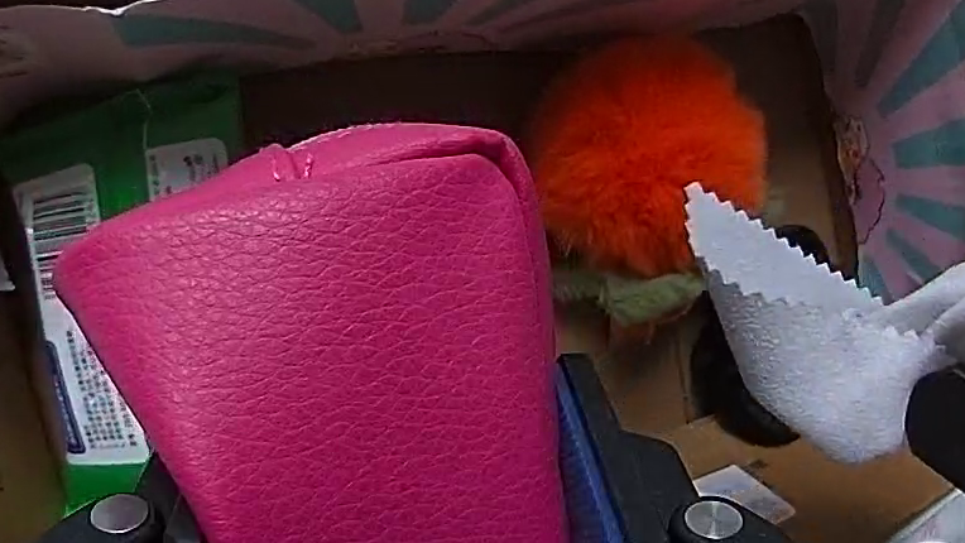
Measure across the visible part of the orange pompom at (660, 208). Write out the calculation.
Real span ~ 8.0 cm
Opposite edges: (623, 39), (684, 314)
Span in the image = sqrt((684 - 623)**2 + (314 - 39)**2) = 282 px
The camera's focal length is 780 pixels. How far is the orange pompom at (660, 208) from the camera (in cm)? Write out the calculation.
Depth = focal length * real span / span in the image = 780 * 8.0 / 282 = 22.1 cm
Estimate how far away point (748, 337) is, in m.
0.127
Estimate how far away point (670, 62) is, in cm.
21.0
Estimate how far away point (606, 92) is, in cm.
20.9
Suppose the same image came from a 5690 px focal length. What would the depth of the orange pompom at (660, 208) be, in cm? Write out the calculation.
Depth = focal length * real span / span in the image = 5690 * 8.0 / 282 = 161.4 cm
